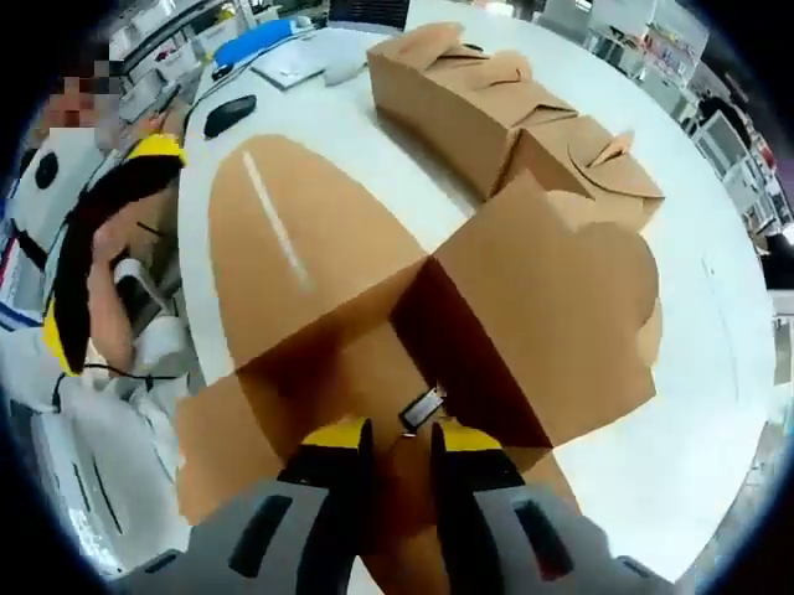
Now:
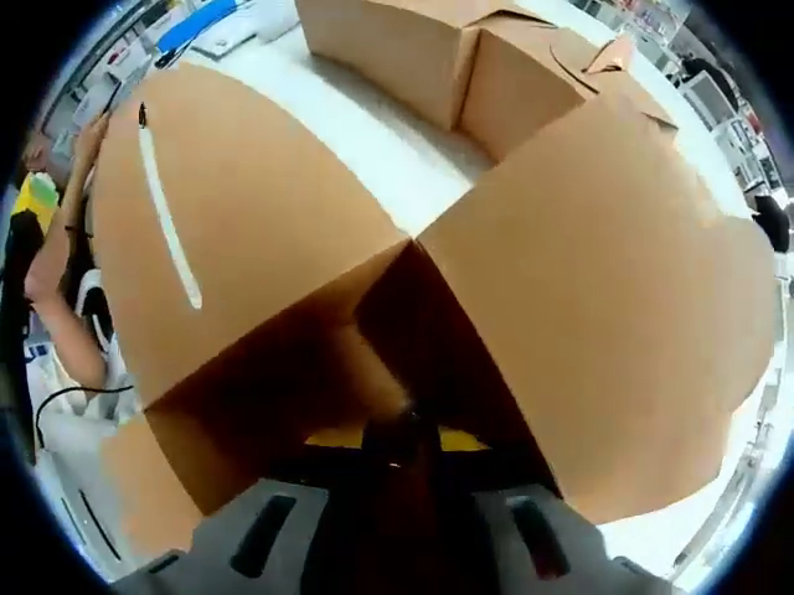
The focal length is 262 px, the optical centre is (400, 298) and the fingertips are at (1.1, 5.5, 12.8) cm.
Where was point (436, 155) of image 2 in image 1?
[471, 211]
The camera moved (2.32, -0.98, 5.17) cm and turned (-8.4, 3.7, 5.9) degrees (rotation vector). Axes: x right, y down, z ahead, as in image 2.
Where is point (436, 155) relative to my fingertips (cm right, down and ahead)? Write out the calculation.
In image 1: (471, 211)
Lens distortion: too large to triangulate
Depth ≈ 14.2 cm
Right of the camera ≈ 2.2 cm
Down from the camera ≈ -8.8 cm
From the fingertips = (right, down, depth) − fingertips = (2.2, -8.8, 14.2) − (1.1, 5.5, 12.8) = (1.1, -14.3, 1.4) cm
Between the fingers? no
